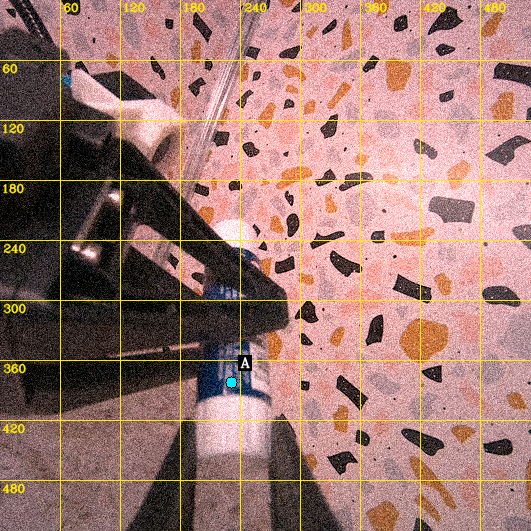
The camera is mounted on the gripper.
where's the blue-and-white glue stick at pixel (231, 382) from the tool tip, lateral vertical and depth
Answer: right: 1 mm, up: 16 mm, forward: 5 mm
